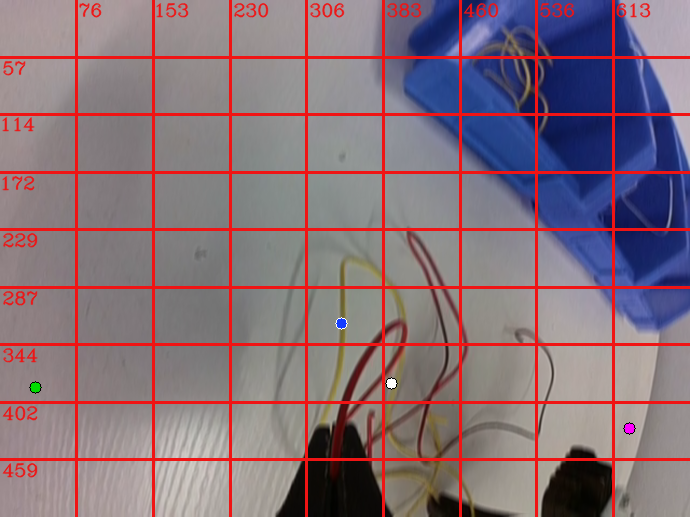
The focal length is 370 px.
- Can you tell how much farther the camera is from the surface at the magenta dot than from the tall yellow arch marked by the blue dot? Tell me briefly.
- Roughly 24.4 centimeters farther from the camera.
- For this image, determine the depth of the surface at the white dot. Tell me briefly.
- Close to 19.2 centimeters.
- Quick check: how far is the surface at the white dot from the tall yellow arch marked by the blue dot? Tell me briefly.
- Approximately 4.8 centimeters.
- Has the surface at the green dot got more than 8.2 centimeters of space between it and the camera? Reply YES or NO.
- YES
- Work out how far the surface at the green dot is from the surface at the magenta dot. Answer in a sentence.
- It's about 72.8 centimeters.
